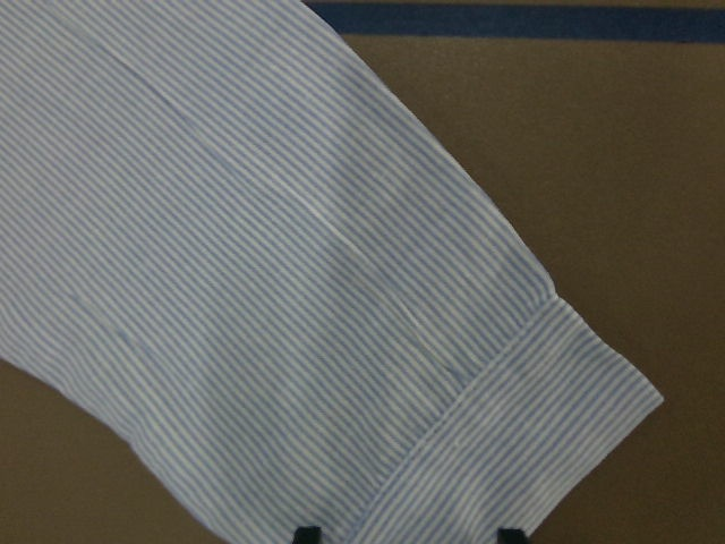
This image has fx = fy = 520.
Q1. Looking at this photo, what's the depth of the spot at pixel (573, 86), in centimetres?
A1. ~15.5 cm

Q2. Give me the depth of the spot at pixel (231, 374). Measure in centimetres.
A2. ~16.1 cm

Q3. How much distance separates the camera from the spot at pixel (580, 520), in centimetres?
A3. ~15.2 cm

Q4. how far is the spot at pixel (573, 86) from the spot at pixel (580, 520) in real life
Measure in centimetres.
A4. ~12.7 cm

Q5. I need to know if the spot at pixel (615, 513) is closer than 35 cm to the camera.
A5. yes

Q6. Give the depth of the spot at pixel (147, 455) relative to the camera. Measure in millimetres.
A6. ~162 mm

